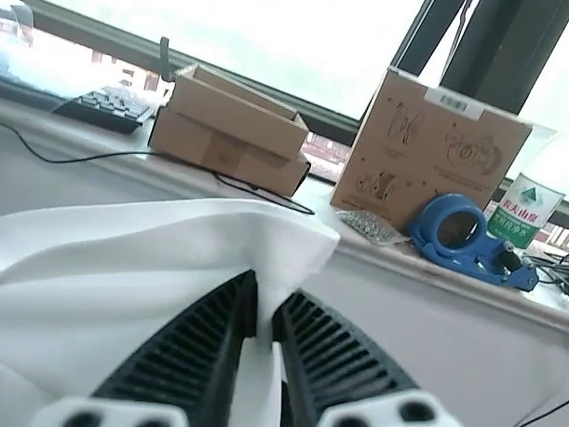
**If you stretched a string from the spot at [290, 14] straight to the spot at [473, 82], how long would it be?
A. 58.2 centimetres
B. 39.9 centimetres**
B. 39.9 centimetres

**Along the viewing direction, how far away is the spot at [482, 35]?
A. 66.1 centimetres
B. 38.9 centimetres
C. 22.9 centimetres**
A. 66.1 centimetres

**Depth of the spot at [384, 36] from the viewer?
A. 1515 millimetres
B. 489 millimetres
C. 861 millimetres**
C. 861 millimetres

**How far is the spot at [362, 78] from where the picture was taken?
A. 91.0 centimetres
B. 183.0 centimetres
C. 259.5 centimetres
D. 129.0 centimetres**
A. 91.0 centimetres

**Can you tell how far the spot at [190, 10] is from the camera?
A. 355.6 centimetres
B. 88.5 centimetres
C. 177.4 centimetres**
B. 88.5 centimetres

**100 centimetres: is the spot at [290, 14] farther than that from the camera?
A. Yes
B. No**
B. No

